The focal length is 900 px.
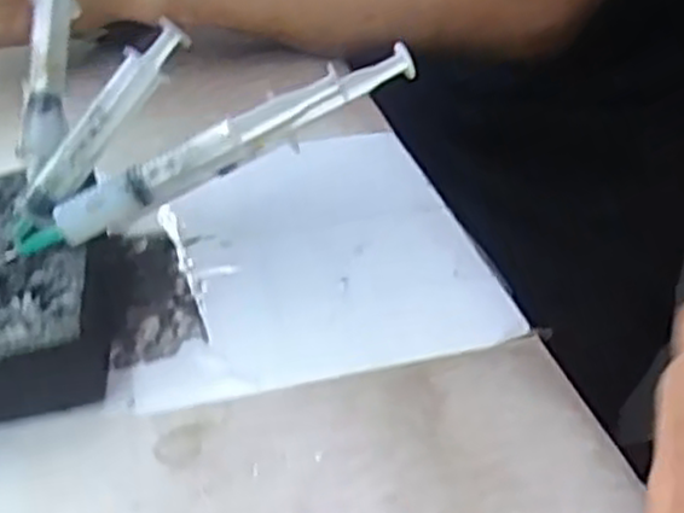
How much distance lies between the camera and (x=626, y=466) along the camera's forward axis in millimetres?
304

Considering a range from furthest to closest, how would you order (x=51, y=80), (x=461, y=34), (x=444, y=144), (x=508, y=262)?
1. (x=508, y=262)
2. (x=444, y=144)
3. (x=461, y=34)
4. (x=51, y=80)

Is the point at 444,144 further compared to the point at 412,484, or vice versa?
the point at 444,144

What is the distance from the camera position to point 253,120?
0.354 meters

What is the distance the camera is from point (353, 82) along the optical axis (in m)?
0.378

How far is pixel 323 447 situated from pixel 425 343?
6.4 centimetres

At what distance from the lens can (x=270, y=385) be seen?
1.129 feet

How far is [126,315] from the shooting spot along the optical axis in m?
0.381

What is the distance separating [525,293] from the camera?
81.4 cm

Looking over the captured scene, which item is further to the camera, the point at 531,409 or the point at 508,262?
the point at 508,262

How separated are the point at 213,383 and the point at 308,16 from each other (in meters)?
0.267

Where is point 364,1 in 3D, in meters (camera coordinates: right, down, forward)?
(0.013, -0.151, 0.530)

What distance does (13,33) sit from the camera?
52.4 centimetres

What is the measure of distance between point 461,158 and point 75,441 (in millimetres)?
452

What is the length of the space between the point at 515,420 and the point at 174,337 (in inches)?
5.54

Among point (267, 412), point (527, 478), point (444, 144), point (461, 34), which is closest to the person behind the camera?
point (527, 478)

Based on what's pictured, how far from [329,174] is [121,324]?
132 millimetres

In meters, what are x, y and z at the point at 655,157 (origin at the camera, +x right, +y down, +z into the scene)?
(0.272, -0.086, 0.780)

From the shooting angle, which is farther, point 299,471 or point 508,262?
point 508,262

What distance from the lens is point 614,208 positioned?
789 millimetres

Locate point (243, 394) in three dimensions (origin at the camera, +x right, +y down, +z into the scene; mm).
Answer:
(-37, 52, 342)

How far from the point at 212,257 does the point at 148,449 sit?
110 mm

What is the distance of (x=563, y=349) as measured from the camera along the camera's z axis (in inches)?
33.89
